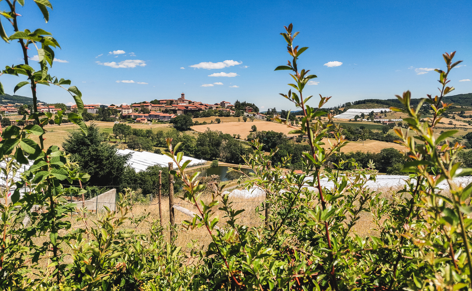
<question>Whats the length of the wooden fence post at (171,200)
In centimeters, please.</question>
<answer>Probably 135 cm.</answer>
